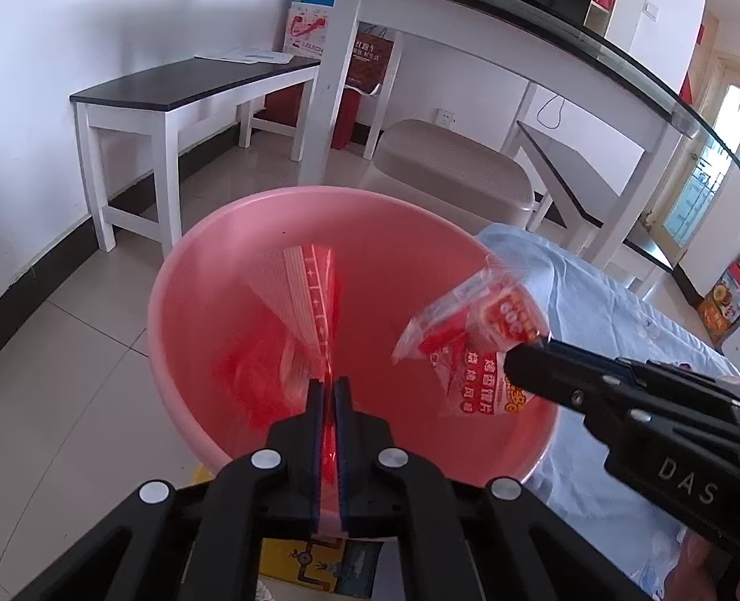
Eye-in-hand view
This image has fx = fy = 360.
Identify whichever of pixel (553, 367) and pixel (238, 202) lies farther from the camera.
Pixel (238, 202).
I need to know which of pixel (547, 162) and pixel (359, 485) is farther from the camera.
Pixel (547, 162).
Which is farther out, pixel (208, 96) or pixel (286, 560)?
Pixel (208, 96).
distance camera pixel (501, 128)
158.1 cm.
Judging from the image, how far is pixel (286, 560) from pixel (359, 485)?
28.4 cm.
